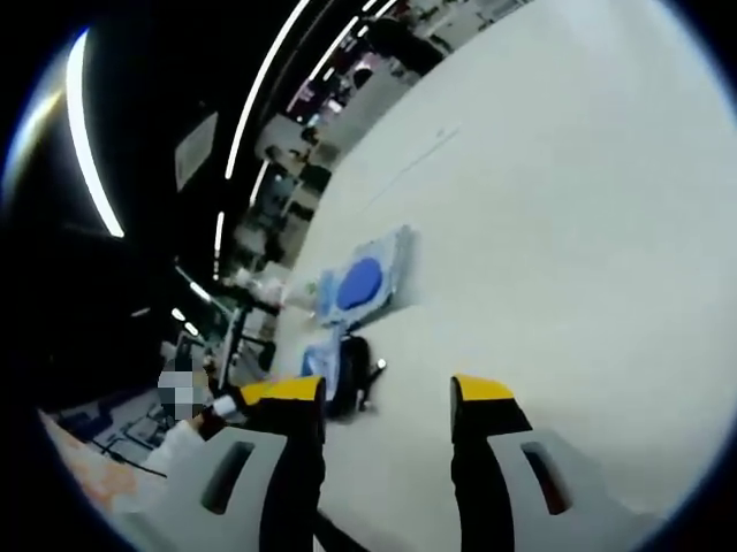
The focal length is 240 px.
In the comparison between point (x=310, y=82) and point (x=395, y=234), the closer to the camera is point (x=395, y=234).
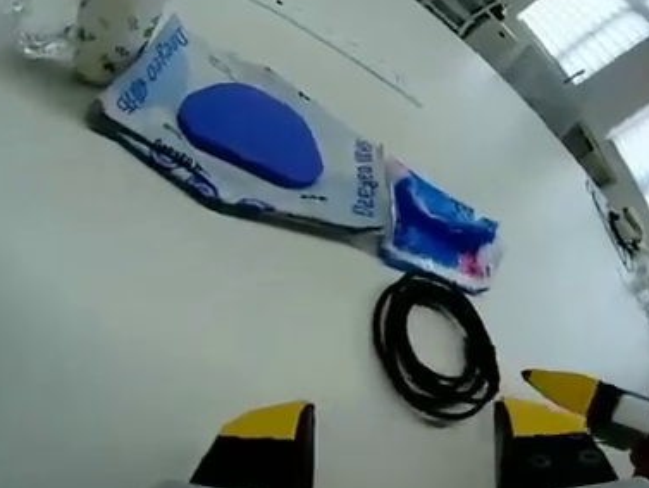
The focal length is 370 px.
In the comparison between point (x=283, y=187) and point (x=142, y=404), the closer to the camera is point (x=142, y=404).
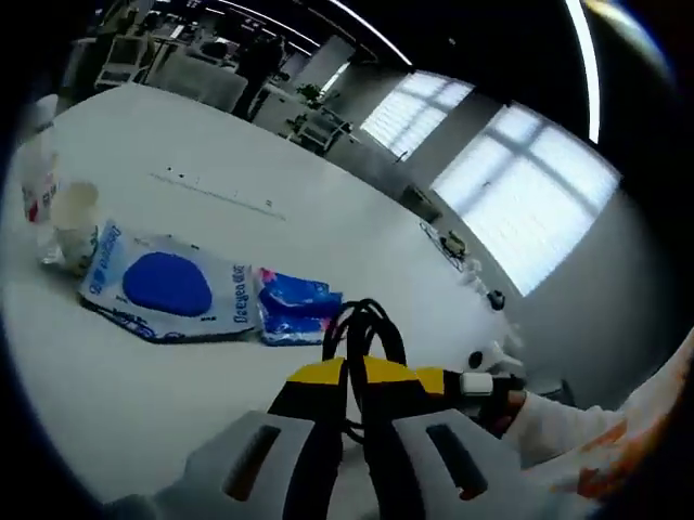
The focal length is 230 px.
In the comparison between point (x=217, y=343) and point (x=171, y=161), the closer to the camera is point (x=217, y=343).
